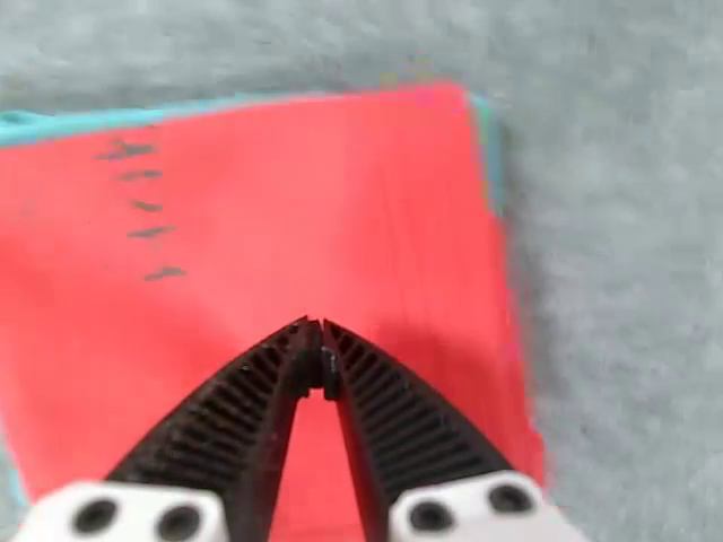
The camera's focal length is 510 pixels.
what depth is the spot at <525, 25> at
18 cm
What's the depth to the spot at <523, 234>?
20 cm
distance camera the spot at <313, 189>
17 cm
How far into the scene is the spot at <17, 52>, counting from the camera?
16 cm
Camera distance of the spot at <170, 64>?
17 cm
